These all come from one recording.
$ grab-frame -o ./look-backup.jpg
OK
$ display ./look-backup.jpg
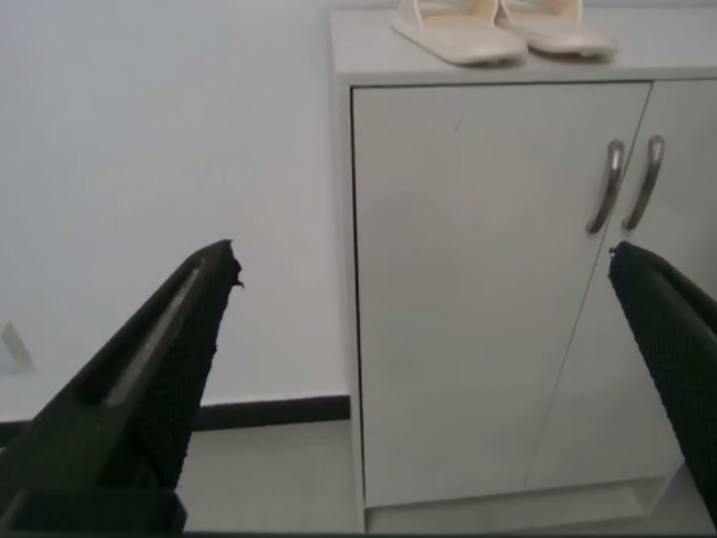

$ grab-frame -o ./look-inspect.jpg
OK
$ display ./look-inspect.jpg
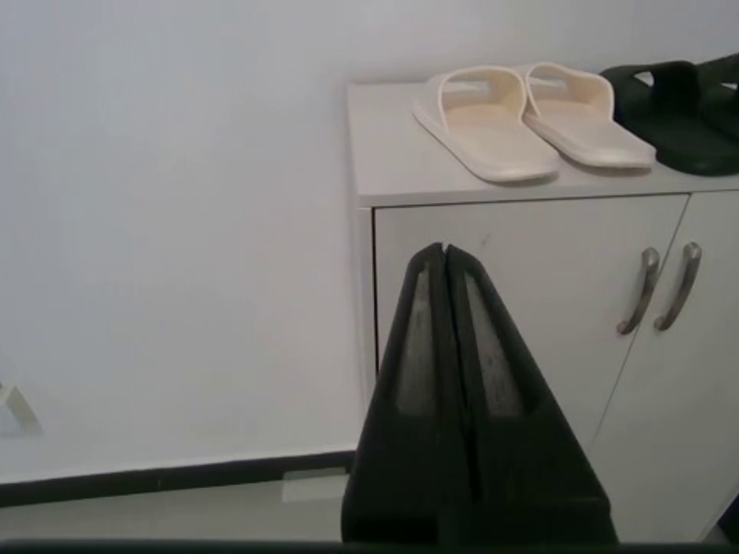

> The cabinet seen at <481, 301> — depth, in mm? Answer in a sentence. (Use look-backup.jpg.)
The cabinet seen at <481, 301> lies at roughly 476 mm from the camera.
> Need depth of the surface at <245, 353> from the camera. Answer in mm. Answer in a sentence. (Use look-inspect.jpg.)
From the lens, the surface at <245, 353> is about 737 mm away.
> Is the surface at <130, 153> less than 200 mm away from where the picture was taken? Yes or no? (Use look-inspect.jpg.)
no
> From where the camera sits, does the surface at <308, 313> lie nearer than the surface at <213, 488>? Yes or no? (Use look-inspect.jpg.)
yes
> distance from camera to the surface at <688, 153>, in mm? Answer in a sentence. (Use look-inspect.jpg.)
The surface at <688, 153> is at a depth of 350 mm.
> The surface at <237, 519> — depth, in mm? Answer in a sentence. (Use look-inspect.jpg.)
The range from the camera to the surface at <237, 519> is 858 mm.
